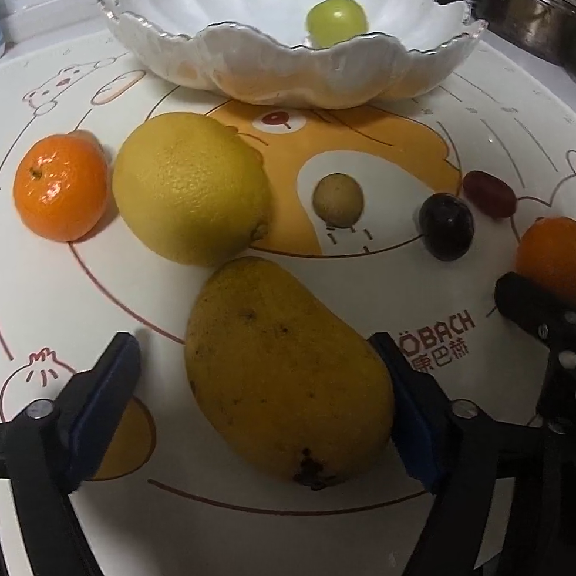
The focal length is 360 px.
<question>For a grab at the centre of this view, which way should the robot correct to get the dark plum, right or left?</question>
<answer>Right.</answer>
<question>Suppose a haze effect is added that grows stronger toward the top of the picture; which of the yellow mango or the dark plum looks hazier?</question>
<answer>The dark plum.</answer>
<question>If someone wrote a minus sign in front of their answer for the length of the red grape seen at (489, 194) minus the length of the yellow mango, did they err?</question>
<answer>No.</answer>
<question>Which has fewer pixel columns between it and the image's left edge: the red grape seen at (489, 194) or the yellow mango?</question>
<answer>The yellow mango.</answer>
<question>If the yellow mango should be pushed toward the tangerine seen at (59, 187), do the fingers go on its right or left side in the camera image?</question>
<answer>Right.</answer>
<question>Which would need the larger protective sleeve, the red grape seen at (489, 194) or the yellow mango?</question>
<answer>The yellow mango.</answer>
